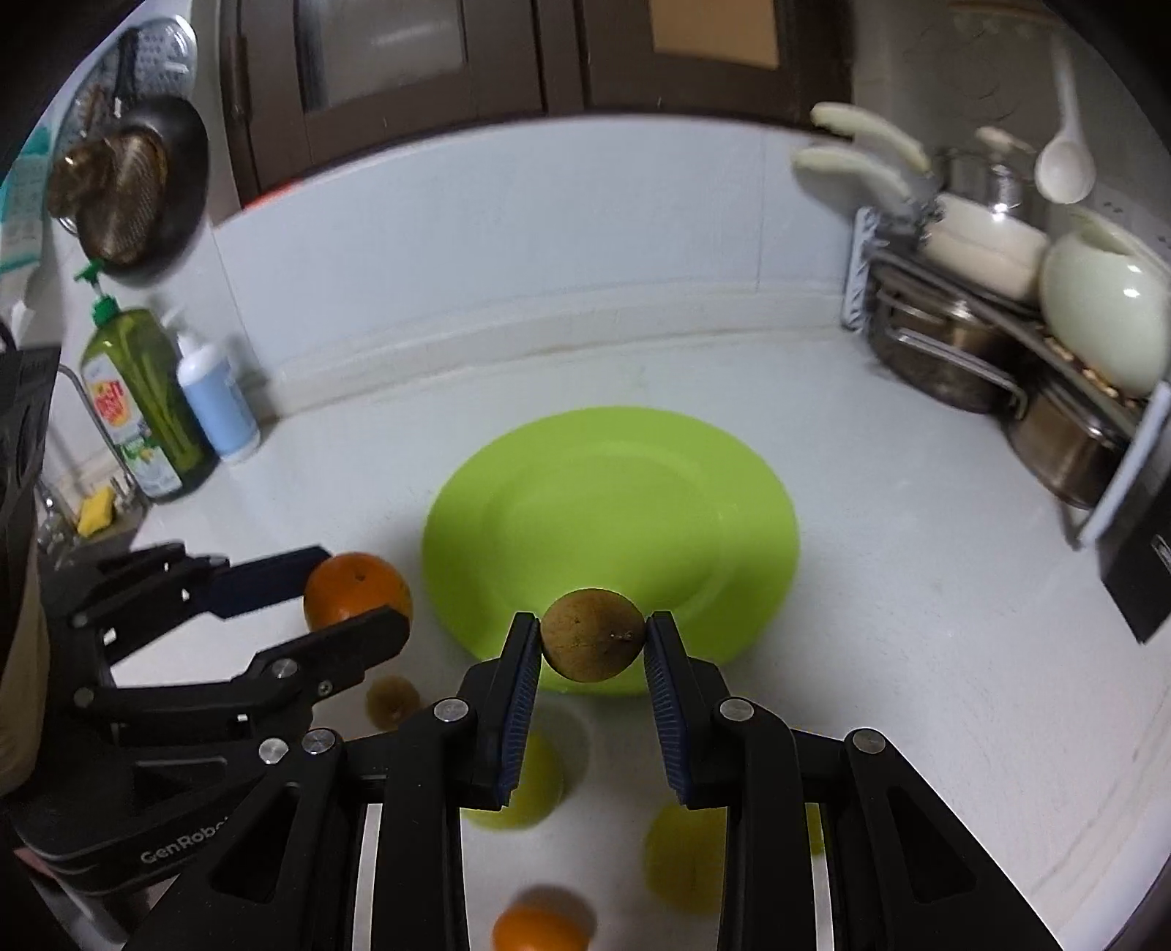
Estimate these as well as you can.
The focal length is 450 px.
Query: Tell me how wide the small brown fruit located at (591, 632) is.
Result: The span of the small brown fruit located at (591, 632) from edge to edge is 2.7 centimeters.
Query: Which is further into the scene, the pot rack located at (876, 242) or the green plate?
Result: Of the pot rack located at (876, 242) and the green plate, the camera is farther from the pot rack.
